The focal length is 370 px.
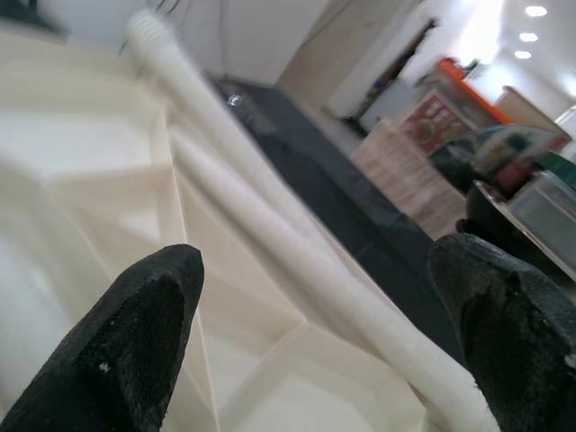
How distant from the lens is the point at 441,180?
4.100 feet

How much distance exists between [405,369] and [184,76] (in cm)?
31.0

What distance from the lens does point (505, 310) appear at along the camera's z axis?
2.75 inches

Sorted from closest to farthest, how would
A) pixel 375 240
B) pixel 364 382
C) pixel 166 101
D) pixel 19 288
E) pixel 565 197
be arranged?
pixel 19 288
pixel 364 382
pixel 166 101
pixel 375 240
pixel 565 197

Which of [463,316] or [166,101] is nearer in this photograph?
[463,316]

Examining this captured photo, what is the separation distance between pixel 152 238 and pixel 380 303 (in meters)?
0.167

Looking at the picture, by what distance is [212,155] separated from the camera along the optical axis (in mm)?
302

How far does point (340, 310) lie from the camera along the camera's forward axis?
0.260 m

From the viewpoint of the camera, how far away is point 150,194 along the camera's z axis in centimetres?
23.8

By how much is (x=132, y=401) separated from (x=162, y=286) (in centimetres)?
2.1

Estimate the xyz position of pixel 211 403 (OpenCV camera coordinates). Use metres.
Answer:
(-0.035, 0.086, 0.164)

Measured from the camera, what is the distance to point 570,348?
0.190 ft

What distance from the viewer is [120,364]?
0.202 feet

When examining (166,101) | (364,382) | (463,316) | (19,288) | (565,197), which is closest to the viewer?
(463,316)

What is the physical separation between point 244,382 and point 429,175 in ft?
3.996

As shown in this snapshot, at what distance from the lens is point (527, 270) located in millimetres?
73

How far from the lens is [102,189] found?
0.214 metres

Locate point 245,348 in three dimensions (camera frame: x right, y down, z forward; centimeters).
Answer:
(-2.4, 7.5, 20.1)

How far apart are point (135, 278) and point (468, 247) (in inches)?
3.05

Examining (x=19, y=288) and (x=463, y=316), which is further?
(x=19, y=288)

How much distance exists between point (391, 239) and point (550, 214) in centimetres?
61.5

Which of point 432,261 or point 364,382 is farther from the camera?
point 364,382

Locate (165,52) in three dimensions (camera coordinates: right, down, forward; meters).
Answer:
(-0.116, -0.151, 0.342)
